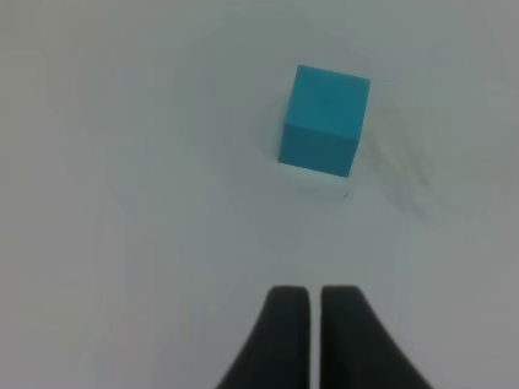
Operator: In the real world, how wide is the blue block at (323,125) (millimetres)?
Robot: approx. 39 millimetres
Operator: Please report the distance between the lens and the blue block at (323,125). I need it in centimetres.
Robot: approx. 38.4 centimetres
